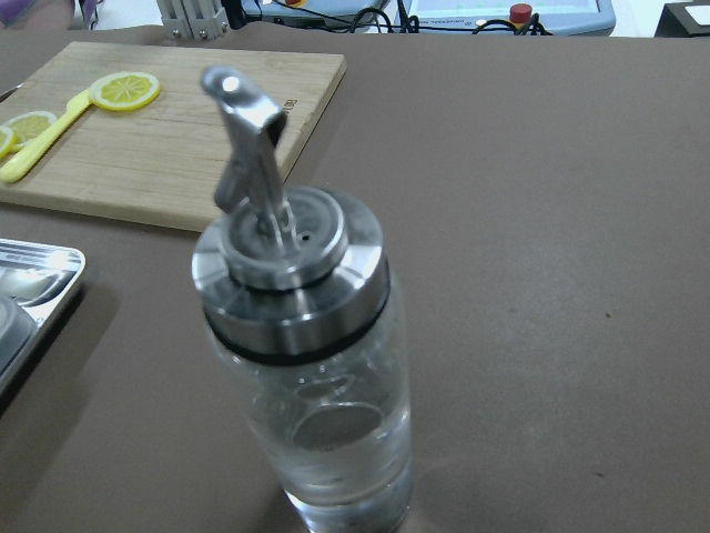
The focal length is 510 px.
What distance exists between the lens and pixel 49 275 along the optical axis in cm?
33.8

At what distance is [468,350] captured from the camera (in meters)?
0.296

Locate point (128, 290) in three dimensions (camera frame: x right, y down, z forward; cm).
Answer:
(-15.6, 1.7, 35.1)

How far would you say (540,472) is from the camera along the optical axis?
249 millimetres

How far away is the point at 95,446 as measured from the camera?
0.916 feet

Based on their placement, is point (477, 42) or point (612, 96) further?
point (477, 42)

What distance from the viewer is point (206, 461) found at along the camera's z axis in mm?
268

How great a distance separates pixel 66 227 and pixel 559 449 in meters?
0.378

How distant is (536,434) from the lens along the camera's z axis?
26.0cm

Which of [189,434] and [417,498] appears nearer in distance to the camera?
[417,498]

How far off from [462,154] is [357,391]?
303 mm

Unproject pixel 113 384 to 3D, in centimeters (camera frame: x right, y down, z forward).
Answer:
(-14.3, 7.1, 30.3)

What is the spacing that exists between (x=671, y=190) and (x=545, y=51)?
209 mm

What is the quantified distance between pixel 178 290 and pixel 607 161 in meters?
0.328

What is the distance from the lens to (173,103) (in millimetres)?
473

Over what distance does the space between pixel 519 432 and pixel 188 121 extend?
366 mm

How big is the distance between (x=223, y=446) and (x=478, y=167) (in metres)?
0.270

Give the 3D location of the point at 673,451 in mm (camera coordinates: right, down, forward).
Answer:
(155, 91, 249)

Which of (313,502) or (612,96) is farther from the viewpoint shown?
(612,96)

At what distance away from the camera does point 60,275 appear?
337 mm

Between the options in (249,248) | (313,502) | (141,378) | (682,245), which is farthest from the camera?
(682,245)

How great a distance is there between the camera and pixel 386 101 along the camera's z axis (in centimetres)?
47.0

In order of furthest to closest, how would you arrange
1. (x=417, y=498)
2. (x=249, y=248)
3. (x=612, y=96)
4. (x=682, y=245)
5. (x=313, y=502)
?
(x=612, y=96)
(x=682, y=245)
(x=417, y=498)
(x=313, y=502)
(x=249, y=248)
